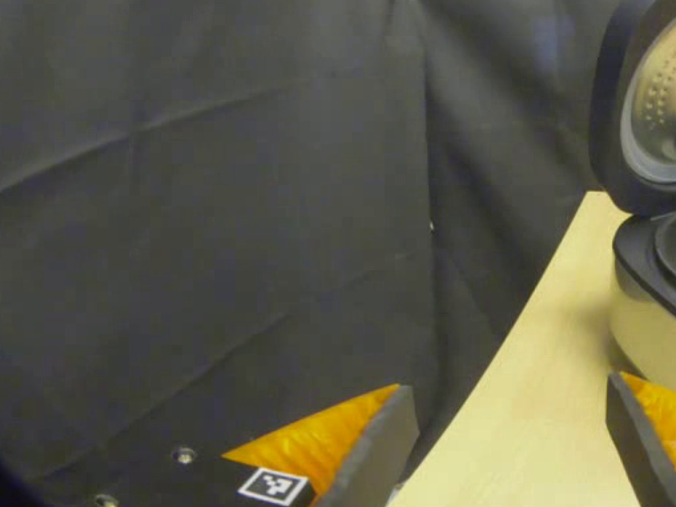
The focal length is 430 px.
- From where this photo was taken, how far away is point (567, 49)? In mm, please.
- That's 621 mm.
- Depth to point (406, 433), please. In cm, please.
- Point (406, 433) sits about 14.4 cm away.
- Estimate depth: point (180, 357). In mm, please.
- Close to 635 mm.
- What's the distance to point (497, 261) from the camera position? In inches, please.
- About 38.1 in.
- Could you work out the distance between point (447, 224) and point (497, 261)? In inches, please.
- Around 6.2 in.
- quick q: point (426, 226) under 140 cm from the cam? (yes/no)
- yes
